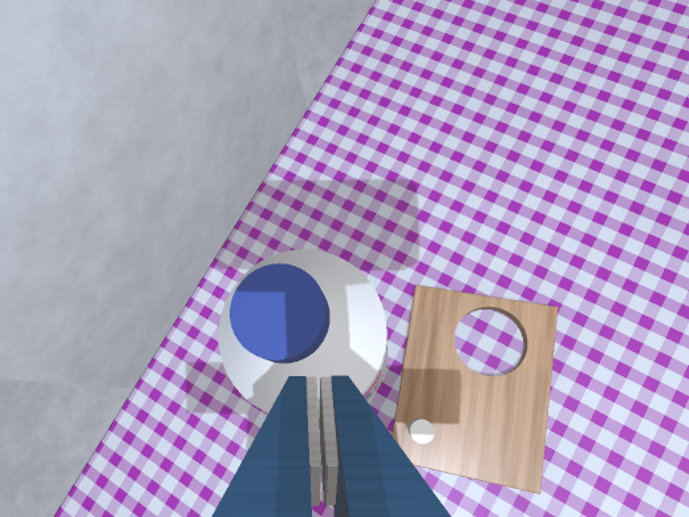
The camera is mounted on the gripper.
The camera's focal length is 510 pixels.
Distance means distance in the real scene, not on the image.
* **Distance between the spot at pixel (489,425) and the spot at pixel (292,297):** 162 mm
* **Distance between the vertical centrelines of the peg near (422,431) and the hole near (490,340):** 60 mm
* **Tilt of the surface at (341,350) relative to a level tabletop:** 55°
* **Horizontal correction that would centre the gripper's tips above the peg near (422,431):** 35 mm
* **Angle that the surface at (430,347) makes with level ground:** 0°
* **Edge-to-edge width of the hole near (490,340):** 37 mm
